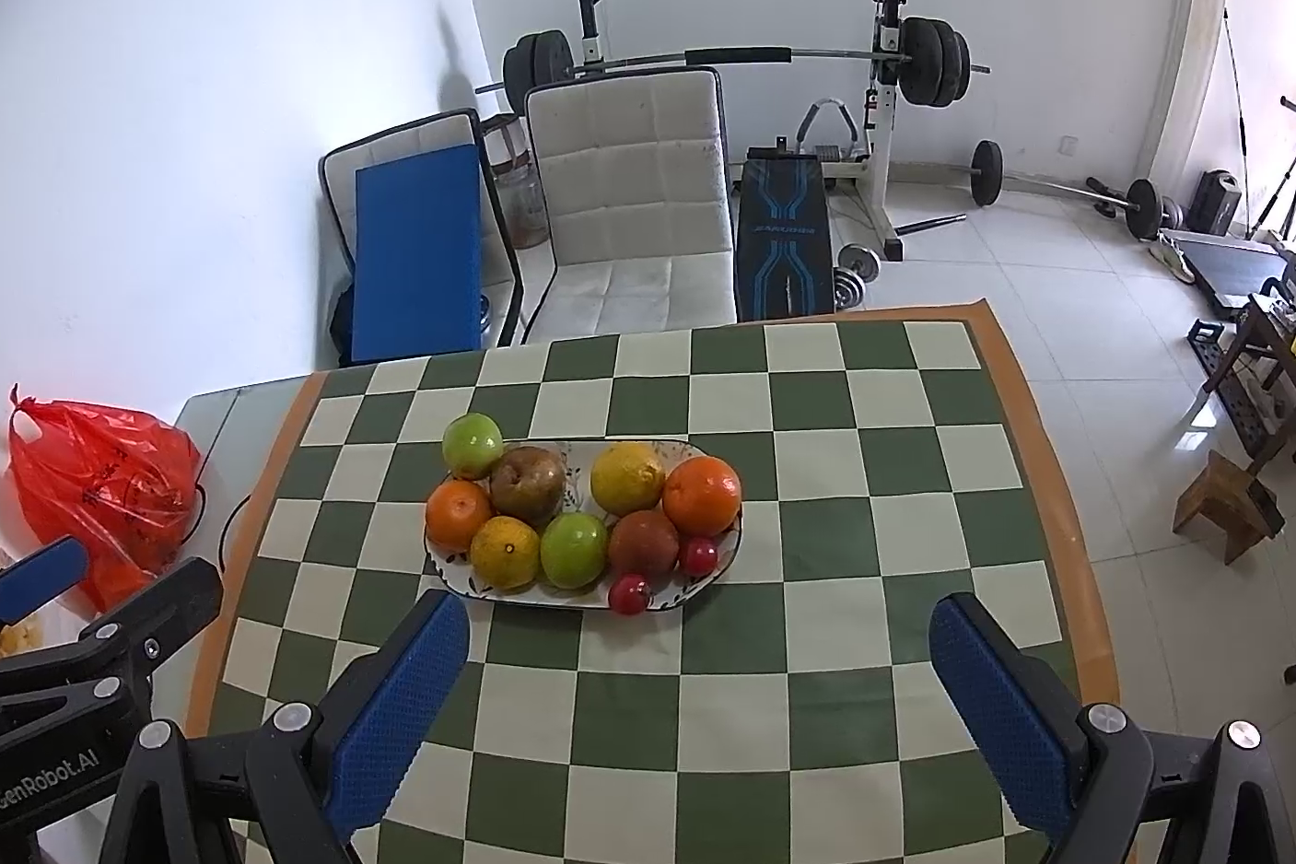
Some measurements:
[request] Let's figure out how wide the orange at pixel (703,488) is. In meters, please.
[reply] About 0.059 m across.
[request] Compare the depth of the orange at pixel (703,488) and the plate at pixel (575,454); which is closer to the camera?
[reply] Closer: the orange
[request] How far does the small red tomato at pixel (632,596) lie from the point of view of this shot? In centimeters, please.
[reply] 39.1 cm, roughly.
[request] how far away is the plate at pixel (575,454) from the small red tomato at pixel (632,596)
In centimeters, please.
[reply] My estimate is 16.5 cm.
